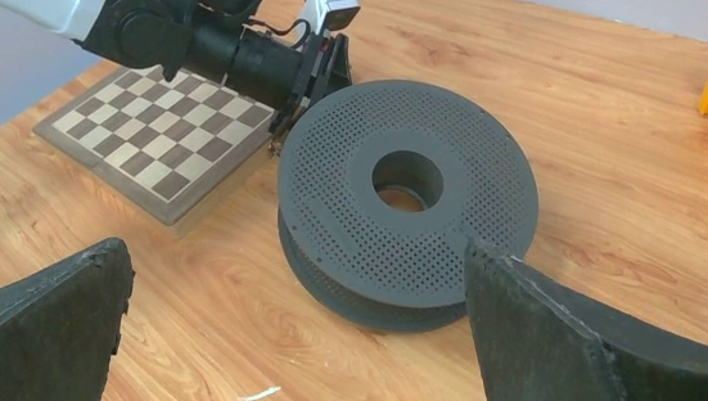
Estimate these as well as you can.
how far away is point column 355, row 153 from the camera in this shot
43.3 cm.
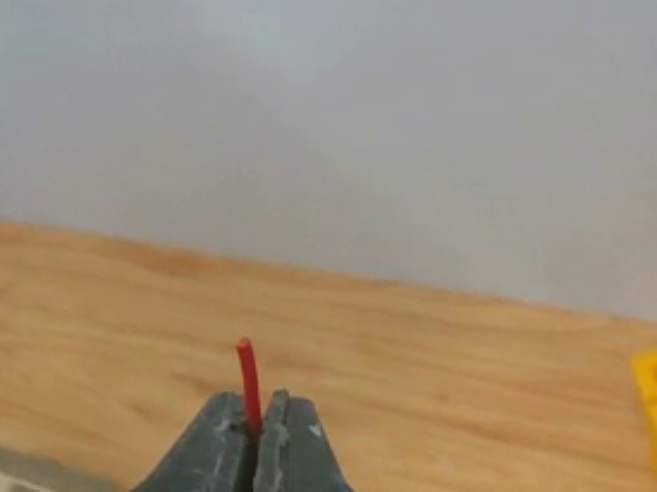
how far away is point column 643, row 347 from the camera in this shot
70.2 cm.
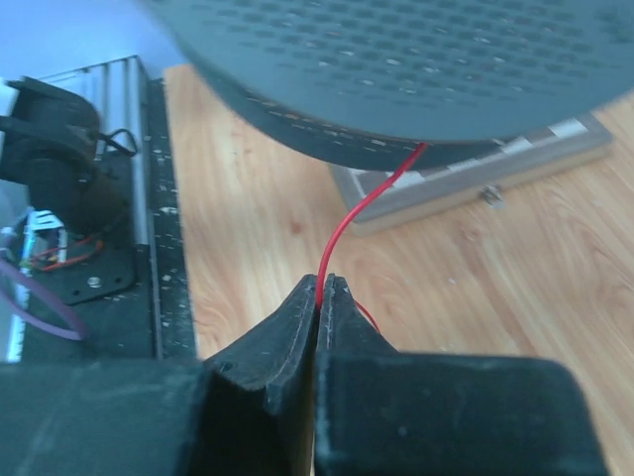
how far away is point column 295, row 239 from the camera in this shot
43.1 cm.
